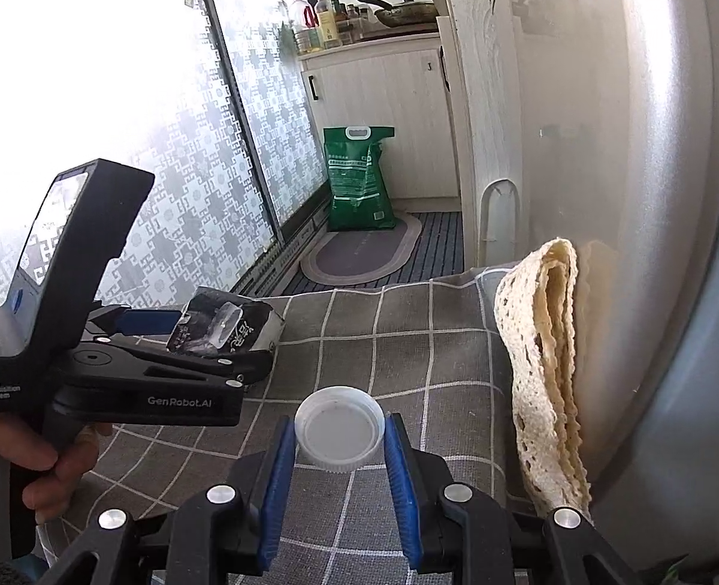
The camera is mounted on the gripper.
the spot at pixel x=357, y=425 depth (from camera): 0.118 m.
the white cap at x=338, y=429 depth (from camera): 0.118 m.
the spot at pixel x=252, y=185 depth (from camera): 1.037 m.
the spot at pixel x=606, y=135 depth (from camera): 0.087 m.
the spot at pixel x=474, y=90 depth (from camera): 0.427 m.
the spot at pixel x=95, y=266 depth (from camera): 0.110 m.
